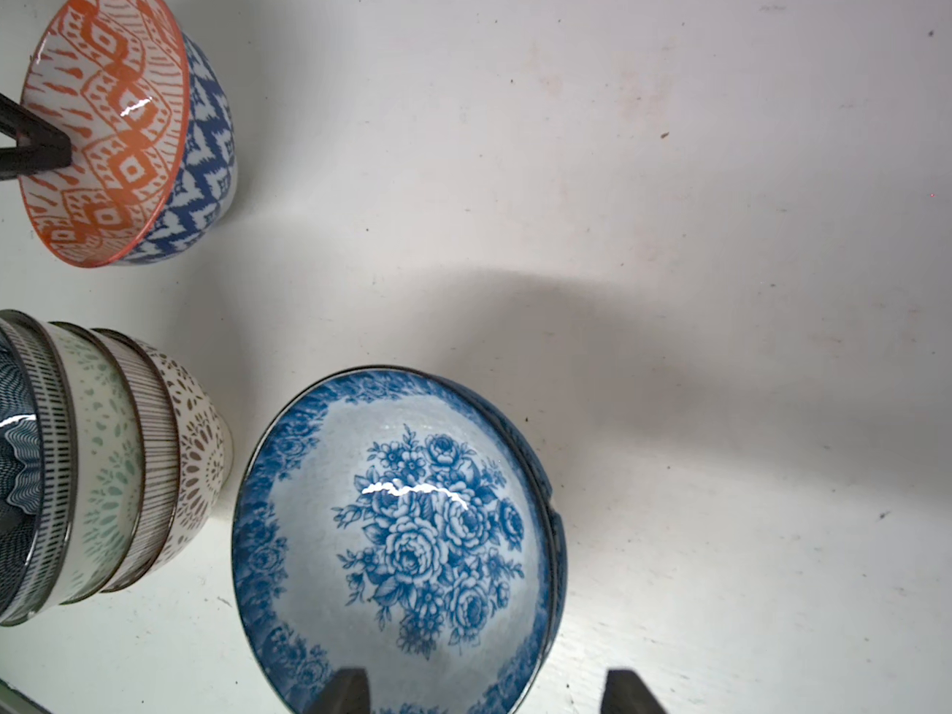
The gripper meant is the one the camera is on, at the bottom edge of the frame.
Relative to the gripper, the blue floral bowl at (x=400, y=569) is on the left.
In the gripper's forward direction, the gap from the tips to the blue floral bowl at (x=400, y=569) measures 0.10m.
